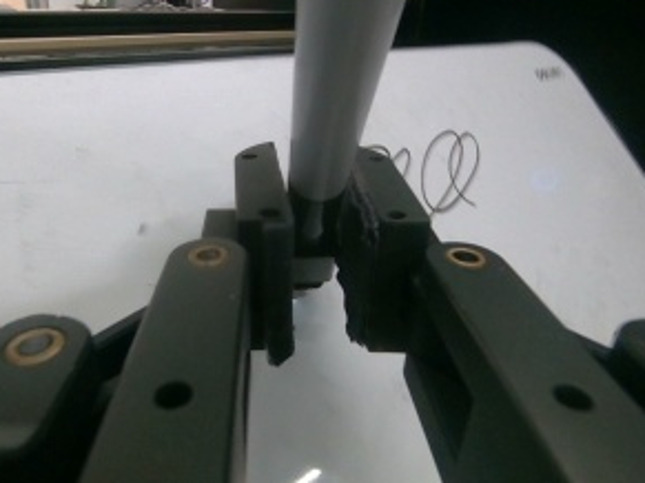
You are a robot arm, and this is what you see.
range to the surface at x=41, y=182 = 4 in
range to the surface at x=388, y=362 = 5 in
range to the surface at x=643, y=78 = 37 in
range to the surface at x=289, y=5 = 58 in
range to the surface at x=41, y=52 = 33 in
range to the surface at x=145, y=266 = 4 in
